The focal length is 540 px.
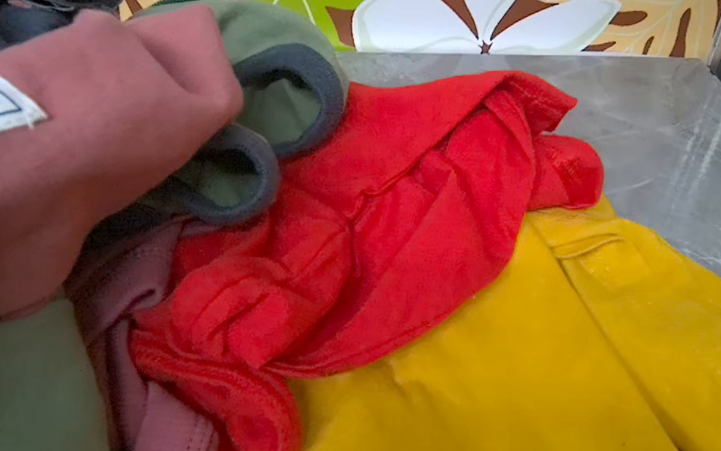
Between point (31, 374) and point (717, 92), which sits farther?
point (717, 92)

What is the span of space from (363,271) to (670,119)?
10.73 inches

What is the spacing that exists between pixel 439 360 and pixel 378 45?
0.336 metres

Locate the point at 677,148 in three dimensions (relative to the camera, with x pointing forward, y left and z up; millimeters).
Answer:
(331, -211, 47)

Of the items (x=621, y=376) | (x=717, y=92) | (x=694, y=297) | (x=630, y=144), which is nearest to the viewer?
(x=621, y=376)

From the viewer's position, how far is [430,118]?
0.230 metres

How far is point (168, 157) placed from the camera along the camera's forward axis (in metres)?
0.146

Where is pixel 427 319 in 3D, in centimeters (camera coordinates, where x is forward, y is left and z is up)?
(19.3, -2.6, -3.2)

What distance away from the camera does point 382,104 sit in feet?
0.789

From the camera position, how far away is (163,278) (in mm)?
180

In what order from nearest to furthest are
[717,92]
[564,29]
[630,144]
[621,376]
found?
[621,376] → [630,144] → [717,92] → [564,29]

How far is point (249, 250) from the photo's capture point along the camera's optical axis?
0.615ft

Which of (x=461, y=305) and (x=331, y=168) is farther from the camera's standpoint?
(x=331, y=168)

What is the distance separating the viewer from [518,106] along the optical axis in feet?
0.745

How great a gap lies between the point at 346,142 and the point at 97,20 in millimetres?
117

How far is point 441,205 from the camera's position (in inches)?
8.41

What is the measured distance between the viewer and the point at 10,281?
0.124m

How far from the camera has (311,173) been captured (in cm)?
23.7

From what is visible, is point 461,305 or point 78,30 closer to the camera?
point 78,30

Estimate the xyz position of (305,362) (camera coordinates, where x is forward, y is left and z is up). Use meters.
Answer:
(0.183, 0.017, -0.042)

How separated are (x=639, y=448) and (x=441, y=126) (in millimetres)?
136

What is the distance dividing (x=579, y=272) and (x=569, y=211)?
3.1 cm

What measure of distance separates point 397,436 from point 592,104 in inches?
11.44
